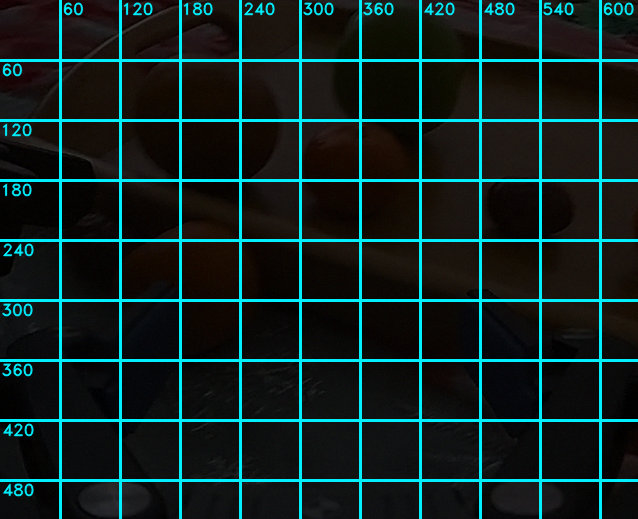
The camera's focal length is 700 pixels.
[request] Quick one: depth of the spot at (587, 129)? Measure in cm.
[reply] 32
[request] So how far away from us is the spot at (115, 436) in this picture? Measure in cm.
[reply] 7
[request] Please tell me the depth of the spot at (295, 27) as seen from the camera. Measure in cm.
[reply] 41
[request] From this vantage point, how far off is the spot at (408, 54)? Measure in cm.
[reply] 27
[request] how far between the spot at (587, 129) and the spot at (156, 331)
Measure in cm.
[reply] 27
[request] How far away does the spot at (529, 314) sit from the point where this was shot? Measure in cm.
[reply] 18
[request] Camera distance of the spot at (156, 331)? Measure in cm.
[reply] 11
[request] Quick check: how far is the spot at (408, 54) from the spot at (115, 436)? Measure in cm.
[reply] 23
